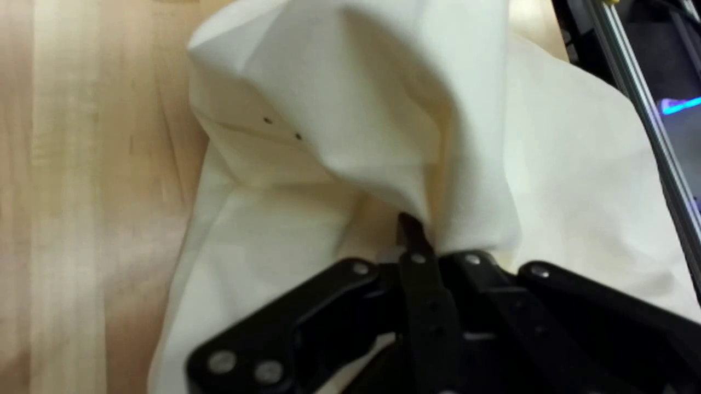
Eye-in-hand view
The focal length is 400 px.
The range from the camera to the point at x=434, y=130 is one hundred forty-five millimetres.
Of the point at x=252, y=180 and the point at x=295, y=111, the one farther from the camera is the point at x=252, y=180.
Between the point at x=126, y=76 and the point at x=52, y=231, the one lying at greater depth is the point at x=126, y=76.
